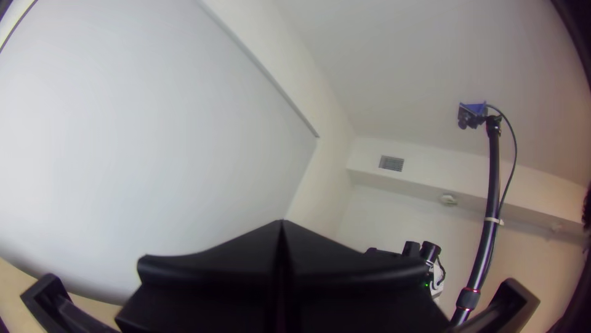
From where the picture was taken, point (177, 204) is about 32.2 in away.
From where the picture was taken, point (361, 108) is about 63.2 in away.
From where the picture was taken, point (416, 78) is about 41.1 in away.
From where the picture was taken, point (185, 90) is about 30.6 in away.
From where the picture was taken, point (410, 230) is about 68.1 in away.
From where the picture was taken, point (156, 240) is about 29.6 in away.
